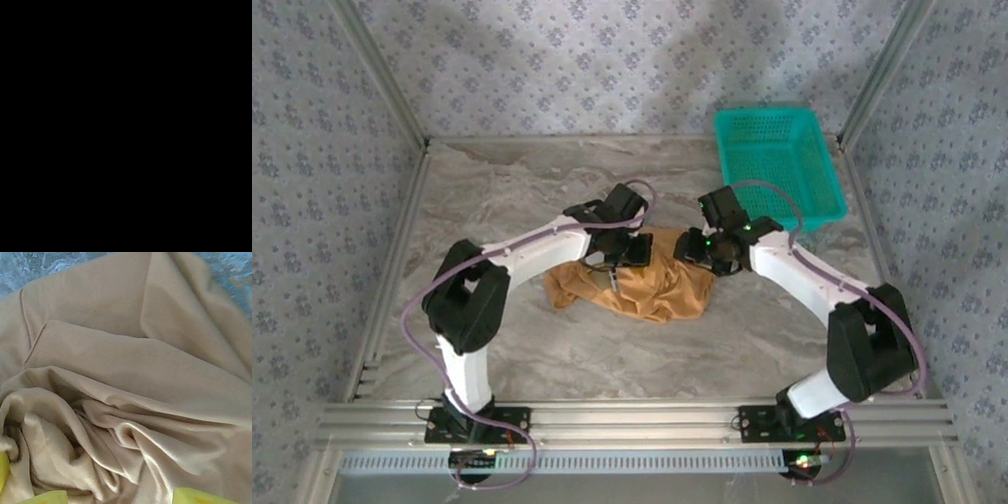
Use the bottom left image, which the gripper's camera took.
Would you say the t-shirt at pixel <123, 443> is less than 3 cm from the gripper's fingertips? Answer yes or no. No.
